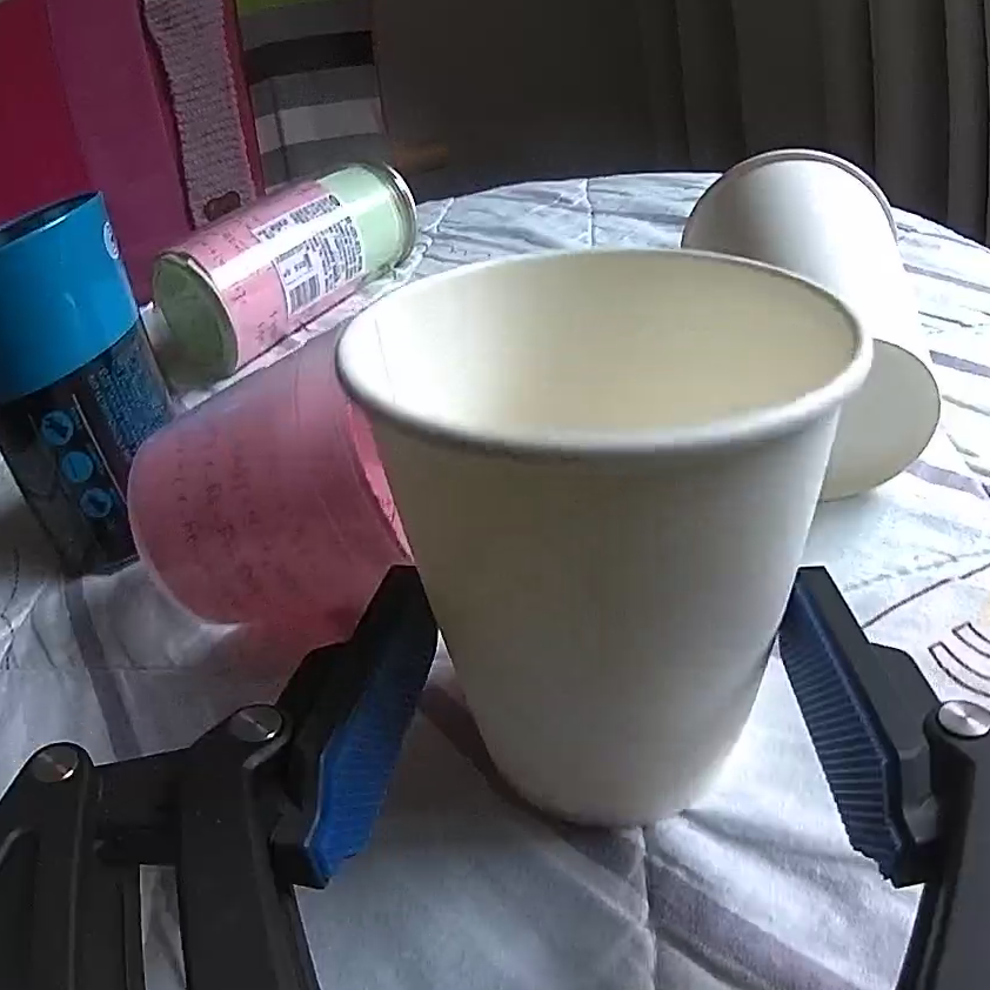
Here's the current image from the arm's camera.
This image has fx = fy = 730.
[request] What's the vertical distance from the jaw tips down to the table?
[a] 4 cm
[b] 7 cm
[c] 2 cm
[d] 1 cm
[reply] c
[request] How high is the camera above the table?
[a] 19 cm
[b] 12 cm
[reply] b
